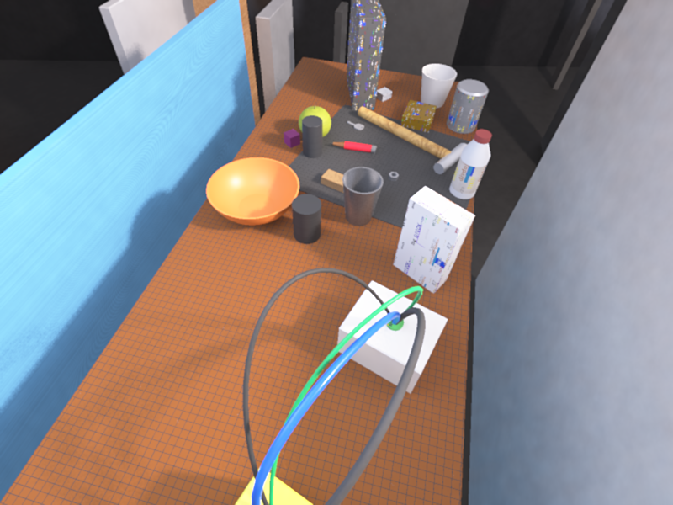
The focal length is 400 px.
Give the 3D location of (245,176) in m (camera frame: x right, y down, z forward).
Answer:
(-0.193, -0.161, 0.835)

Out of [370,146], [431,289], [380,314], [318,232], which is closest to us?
[380,314]

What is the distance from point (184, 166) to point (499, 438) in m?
1.181

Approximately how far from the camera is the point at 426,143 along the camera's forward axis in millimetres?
940

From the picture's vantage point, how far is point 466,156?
786 millimetres

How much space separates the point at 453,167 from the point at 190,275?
0.622 meters

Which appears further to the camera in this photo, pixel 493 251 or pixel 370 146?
pixel 493 251

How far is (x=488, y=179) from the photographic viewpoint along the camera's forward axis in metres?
2.326

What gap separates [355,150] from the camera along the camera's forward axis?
3.086ft

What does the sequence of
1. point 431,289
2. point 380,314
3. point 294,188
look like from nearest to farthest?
point 380,314
point 431,289
point 294,188

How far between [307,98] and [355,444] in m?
0.886

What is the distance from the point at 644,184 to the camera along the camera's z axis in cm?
72.7

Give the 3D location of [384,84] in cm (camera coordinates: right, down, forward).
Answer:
(13.9, -49.1, 115.8)

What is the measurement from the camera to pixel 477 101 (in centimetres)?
94.2

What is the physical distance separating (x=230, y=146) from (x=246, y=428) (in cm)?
114.4

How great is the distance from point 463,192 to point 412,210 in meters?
0.278

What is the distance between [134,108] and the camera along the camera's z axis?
84.5 cm

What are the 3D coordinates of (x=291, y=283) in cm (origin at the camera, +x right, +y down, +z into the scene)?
(-4.2, 2.9, 36.8)

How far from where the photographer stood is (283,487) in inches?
16.04

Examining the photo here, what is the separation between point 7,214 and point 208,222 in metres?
0.308

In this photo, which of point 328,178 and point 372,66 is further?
point 372,66

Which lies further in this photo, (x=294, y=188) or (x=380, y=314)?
(x=294, y=188)

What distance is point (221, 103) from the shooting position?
1.213 metres
